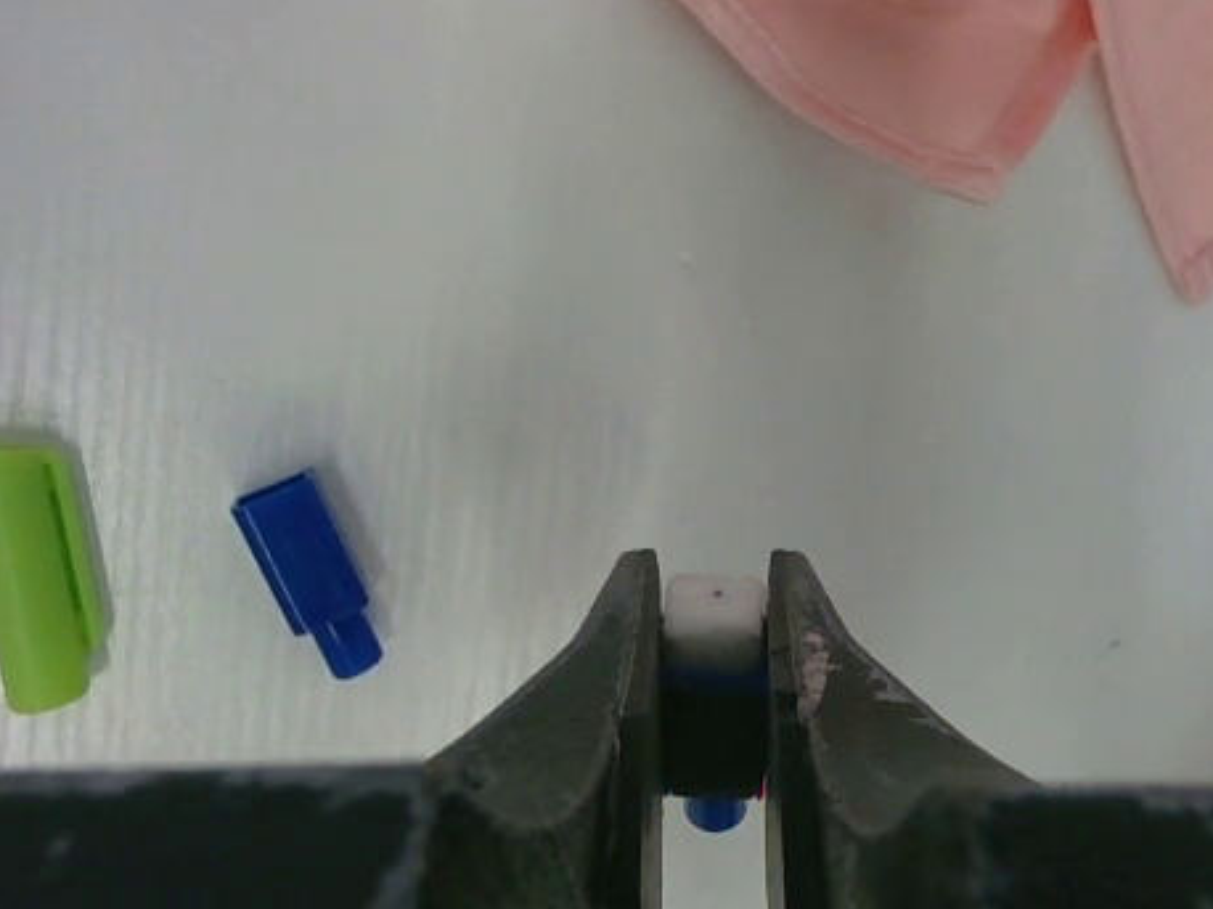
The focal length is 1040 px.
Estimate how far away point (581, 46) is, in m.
0.175
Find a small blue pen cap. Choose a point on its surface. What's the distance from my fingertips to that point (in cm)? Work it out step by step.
Where the fingertips would meet: at (717, 574), depth ≈ 14.9 cm
Small blue pen cap: at (284, 520), depth ≈ 16.2 cm
Ahead = object depth - fingertip depth = 16.2 - 14.9 = 1.3 cm
Right of the fingertips ≈ -6.8 cm
Down from the fingertips ≈ -0.7 cm
Straight-line distance = √(ahead² + right² + down²) = √(1.3² + (-6.8)² + (-0.7)²) = 7.0 cm
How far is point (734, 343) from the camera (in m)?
0.192
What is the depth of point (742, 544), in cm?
19.9
